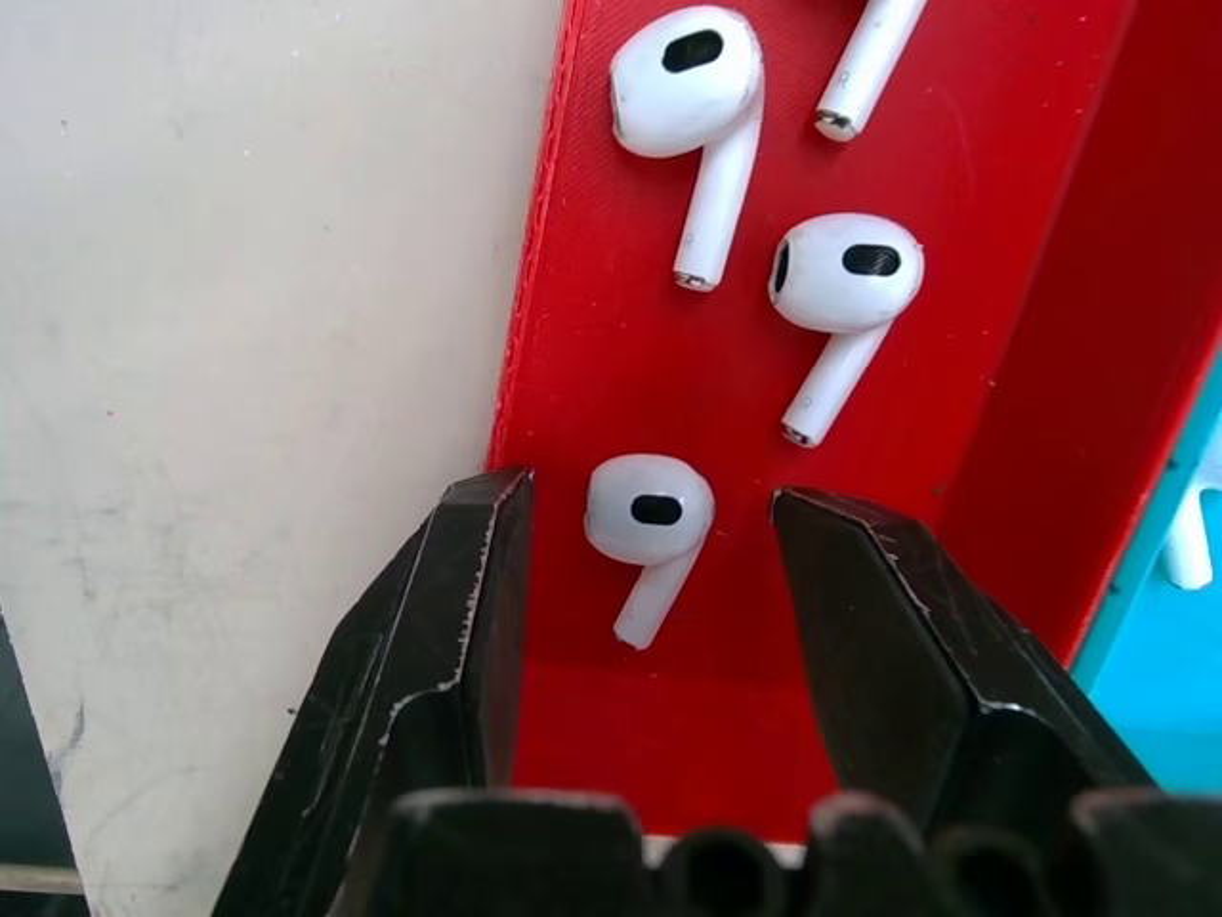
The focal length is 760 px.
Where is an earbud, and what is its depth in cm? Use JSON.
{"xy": [652, 505], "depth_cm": 9.7}
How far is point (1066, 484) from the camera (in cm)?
9.2
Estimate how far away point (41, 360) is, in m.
0.10
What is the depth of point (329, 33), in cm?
8.9
